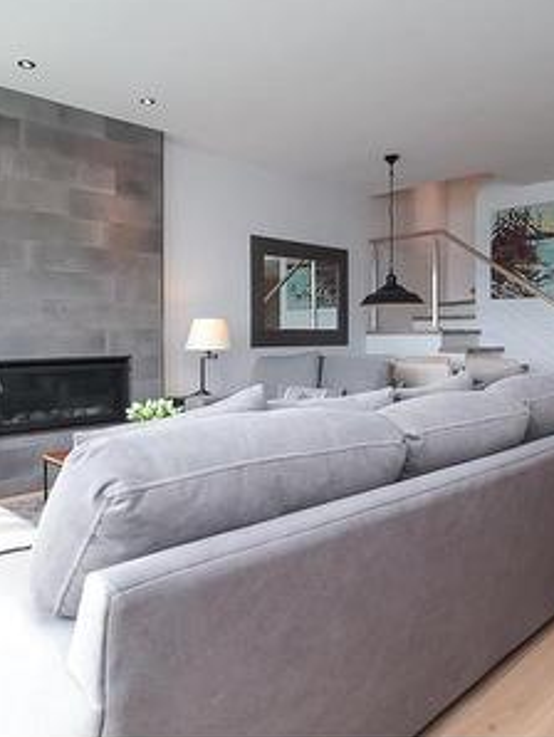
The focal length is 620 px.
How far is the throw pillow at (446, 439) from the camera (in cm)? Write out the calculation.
Edge pixels: (404, 440), (528, 408)
Real span: about 33.9 cm
Apparent span = sqrt((528 - 404)^2 + (440 - 408)^2) = 128 px
Depth = focal length * real span / apparent span = 620 * 33.9 / 128 = 164.2 cm
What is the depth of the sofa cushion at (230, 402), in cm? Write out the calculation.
Edge pixels: (183, 413), (266, 397)
Real span: about 26.4 cm
Apparent span = sqrt((266 - 183)^2 + (413 - 397)^2) = 85 px
Depth = focal length * real span / apparent span = 620 * 26.4 / 85 = 192.6 cm
